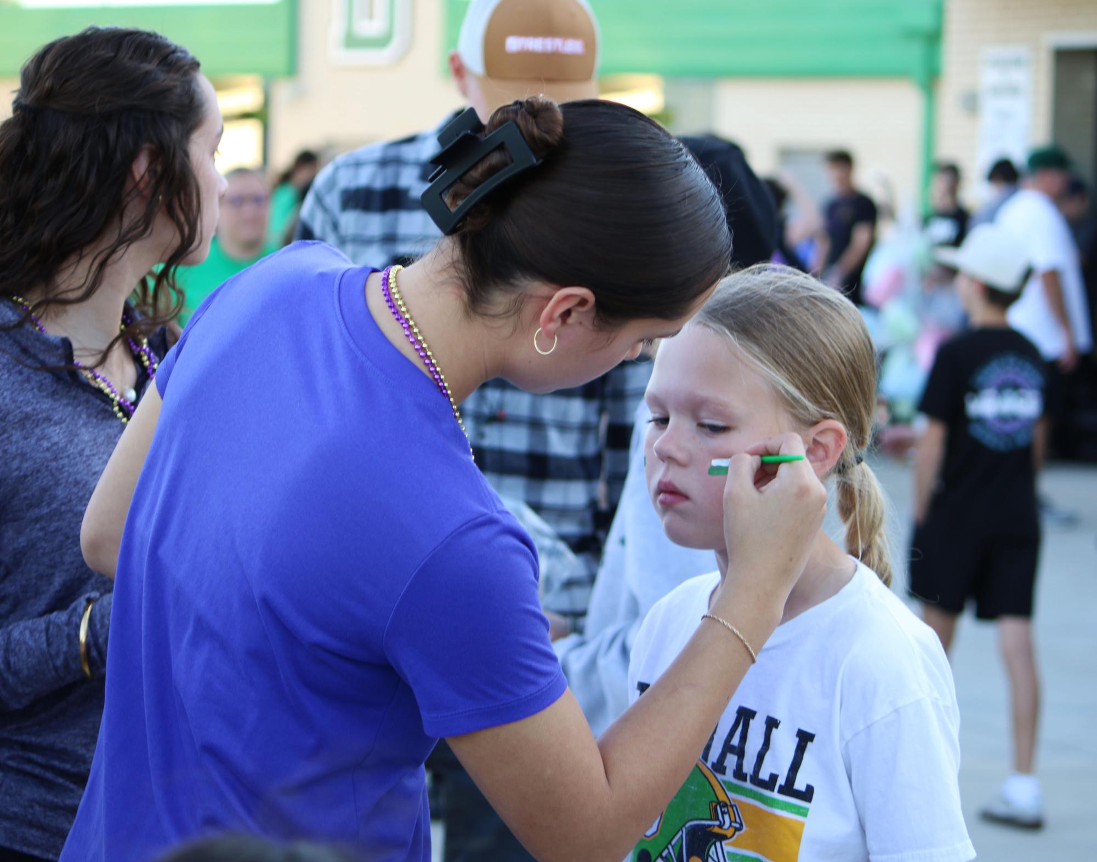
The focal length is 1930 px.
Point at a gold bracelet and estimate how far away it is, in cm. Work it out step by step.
Location: (85, 638)
Endpoints: (85, 674), (90, 599)
Apparent size = sqrt((90 - 85)**2 + (674 - 599)**2) = 75 px
Physical size ~ 6.6 cm
Depth = focal length * physical size / apparent size = 1930 * 6.6 / 75 = 169.8 cm
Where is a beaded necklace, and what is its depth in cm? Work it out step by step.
Location: (418, 339)
Endpoints: (383, 273), (473, 457)
Apparent size = sqrt((473 - 383)**2 + (457 - 273)**2) = 205 px
Physical size ~ 15.7 cm
Depth = focal length * physical size / apparent size = 1930 * 15.7 / 205 = 147.8 cm
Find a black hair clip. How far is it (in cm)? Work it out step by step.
Location: (465, 159)
Endpoints: (427, 214), (512, 120)
Apparent size = sqrt((512 - 427)**2 + (214 - 120)**2) = 127 px
Physical size ~ 9.9 cm
Depth = focal length * physical size / apparent size = 1930 * 9.9 / 127 = 150.4 cm
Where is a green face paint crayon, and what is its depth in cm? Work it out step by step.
Location: (765, 460)
Endpoints: (709, 468), (803, 456)
Apparent size = sqrt((803 - 709)**2 + (468 - 456)**2) = 95 px
Physical size ~ 8.2 cm
Depth = focal length * physical size / apparent size = 1930 * 8.2 / 95 = 166.6 cm
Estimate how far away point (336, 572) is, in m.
1.378
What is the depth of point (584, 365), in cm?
152.3
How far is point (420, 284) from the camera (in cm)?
149.7
